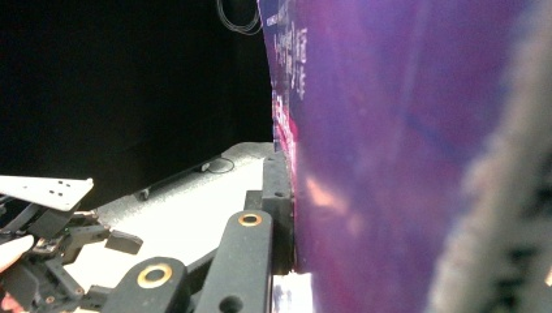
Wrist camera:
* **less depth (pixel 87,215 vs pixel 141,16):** Pixel 87,215
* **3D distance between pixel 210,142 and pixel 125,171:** 0.46 meters
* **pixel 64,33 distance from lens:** 1.01 meters
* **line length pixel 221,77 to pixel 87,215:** 1.25 meters
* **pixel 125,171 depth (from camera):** 1.35 meters
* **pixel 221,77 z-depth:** 1.50 meters
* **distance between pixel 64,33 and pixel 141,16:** 0.28 meters
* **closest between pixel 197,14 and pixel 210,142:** Pixel 197,14
